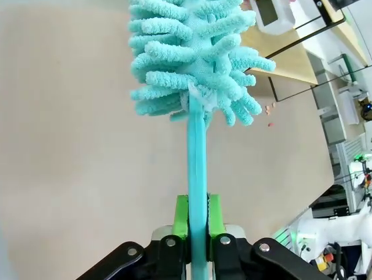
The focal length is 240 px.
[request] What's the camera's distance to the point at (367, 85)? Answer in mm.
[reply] 2807 mm
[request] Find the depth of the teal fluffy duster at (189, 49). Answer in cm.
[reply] 11.4 cm
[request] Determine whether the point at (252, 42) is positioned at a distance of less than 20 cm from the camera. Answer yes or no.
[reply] No
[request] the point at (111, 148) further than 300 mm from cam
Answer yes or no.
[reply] Yes
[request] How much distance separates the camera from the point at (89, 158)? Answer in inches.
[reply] 14.5 in
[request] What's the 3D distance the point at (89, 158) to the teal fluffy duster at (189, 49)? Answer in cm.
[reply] 30.9 cm
